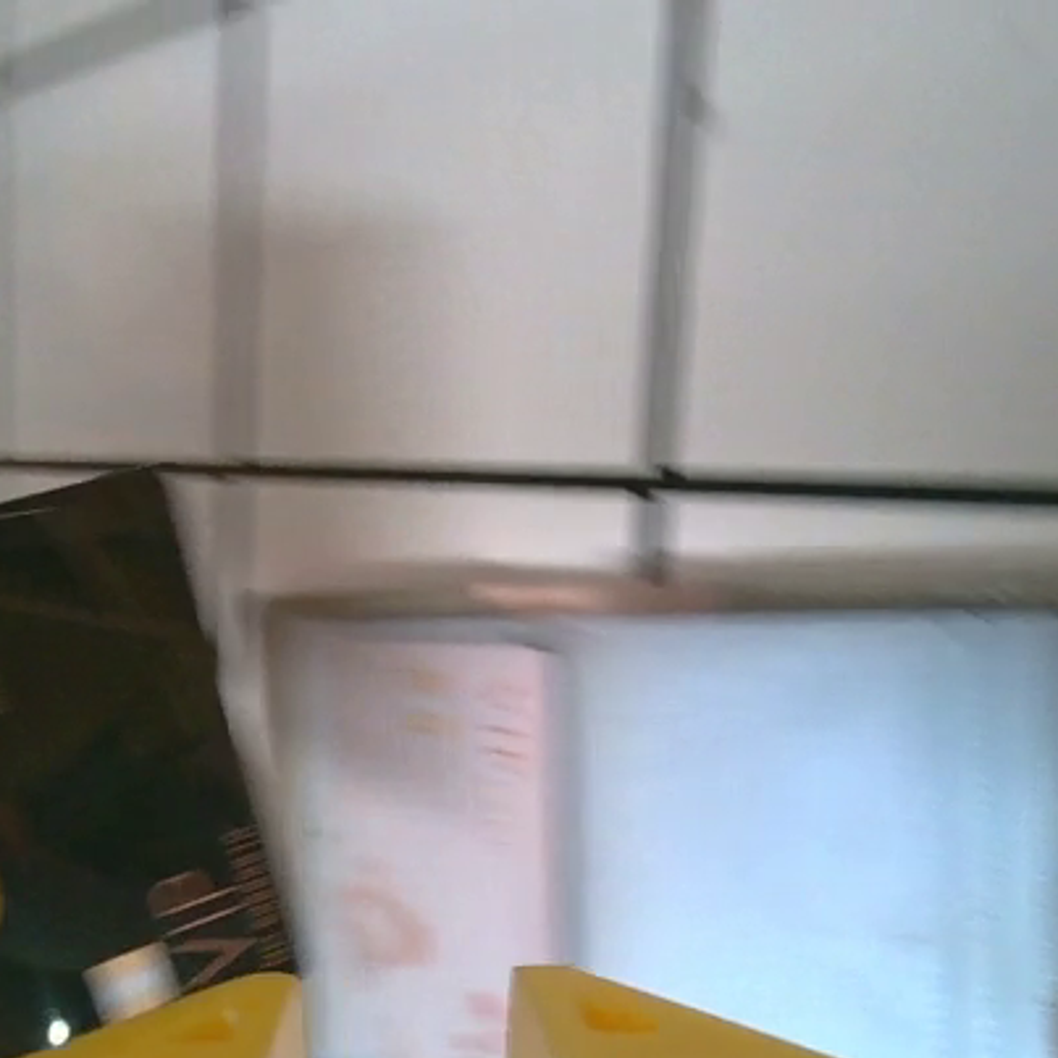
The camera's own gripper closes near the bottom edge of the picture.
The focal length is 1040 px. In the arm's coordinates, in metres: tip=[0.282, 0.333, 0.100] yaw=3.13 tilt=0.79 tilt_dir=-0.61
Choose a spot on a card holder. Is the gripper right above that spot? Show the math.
Card holder: at (807, 815)
Where the gripper would land: (751, 846)
Offset right in the picture ≈ 0.008 m
Offset up in the picture ≈ 0.006 m
Picture right, in the arm's axes = (cos(yaw), sin(yaw)) = (cos(3.13), sin(3.13)) = (-1.000, 0.012)
Picture up, in the arm's axes = (-sin(yaw), cos(yaw)) = (-0.012, -1.000)
Move = offset right × picture right + offset up × picture up = 0.008 × (-1.000, 0.012) + 0.006 × (-0.012, -1.000) = (-0.008, -0.006) m
Target = tip + move = (0.282, 0.333) + (-0.008, -0.006) = (0.274, 0.327) m
Length of the move = √((-0.008)² + (-0.006)²) = 0.010 m
Lined up (within 0.02 m)? 0.010 < 0.02, so yes
